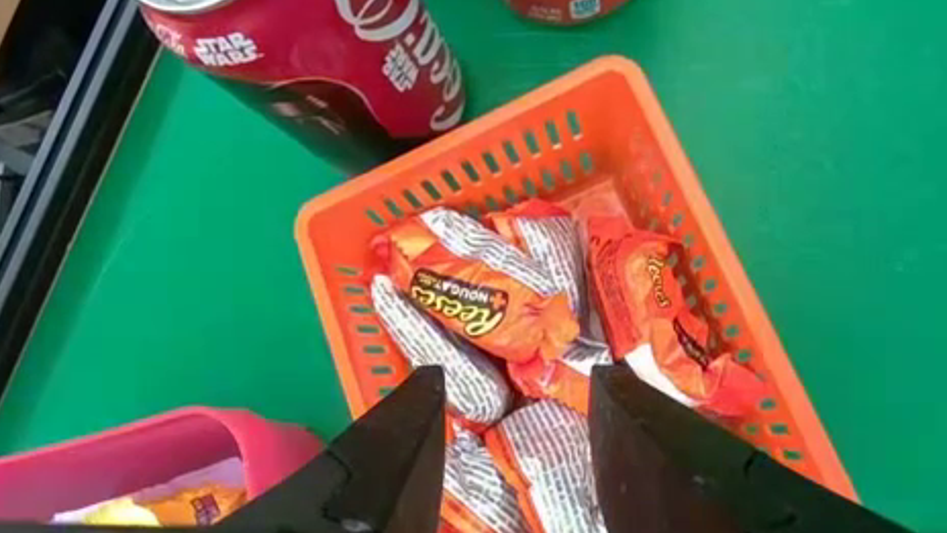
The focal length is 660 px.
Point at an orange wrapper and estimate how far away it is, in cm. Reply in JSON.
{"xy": [484, 291], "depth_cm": 20.9}
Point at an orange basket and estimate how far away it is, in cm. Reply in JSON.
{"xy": [580, 139], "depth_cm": 21.1}
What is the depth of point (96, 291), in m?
0.303
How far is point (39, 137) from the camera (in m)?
0.802
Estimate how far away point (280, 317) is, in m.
0.271
